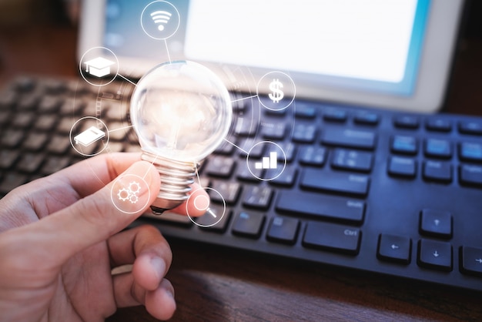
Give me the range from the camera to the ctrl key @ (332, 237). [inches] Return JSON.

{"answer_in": 15.1}

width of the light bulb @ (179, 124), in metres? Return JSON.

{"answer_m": 0.047}

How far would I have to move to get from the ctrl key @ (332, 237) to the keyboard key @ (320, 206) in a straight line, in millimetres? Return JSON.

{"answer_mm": 22}

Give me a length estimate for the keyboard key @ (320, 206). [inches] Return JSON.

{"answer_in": 1.9}

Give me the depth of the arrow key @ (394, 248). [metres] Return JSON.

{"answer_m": 0.374}

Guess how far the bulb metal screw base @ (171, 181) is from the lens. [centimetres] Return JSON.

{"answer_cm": 34.2}

